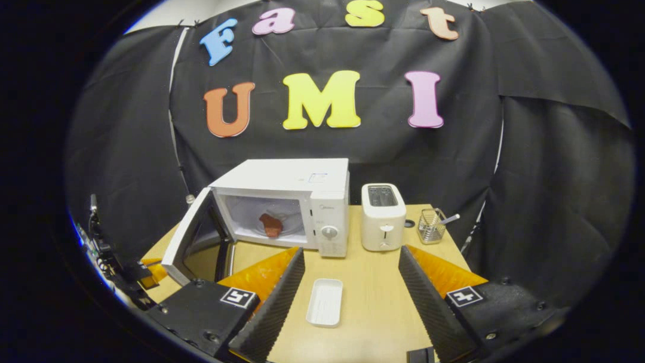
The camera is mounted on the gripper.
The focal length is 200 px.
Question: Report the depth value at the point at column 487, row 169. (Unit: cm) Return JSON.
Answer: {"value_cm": 73.8}

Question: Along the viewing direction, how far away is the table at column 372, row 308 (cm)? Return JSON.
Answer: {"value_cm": 34.4}

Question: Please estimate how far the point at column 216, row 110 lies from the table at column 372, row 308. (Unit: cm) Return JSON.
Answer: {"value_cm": 115.6}

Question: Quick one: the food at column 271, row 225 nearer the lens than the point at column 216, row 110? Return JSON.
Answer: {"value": true}

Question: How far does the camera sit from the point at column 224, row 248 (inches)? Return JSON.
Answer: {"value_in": 20.8}

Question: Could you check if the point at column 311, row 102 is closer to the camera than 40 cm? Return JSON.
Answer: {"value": false}

